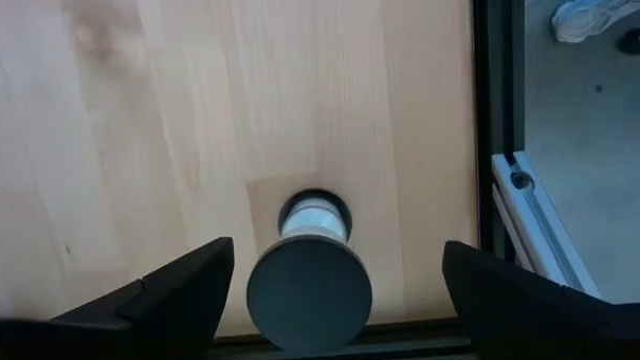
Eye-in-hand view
Q: Tell me if the tool tip is pointed at the black cylinder with no more than 3 centimetres of miss. Return a boolean.
A: True
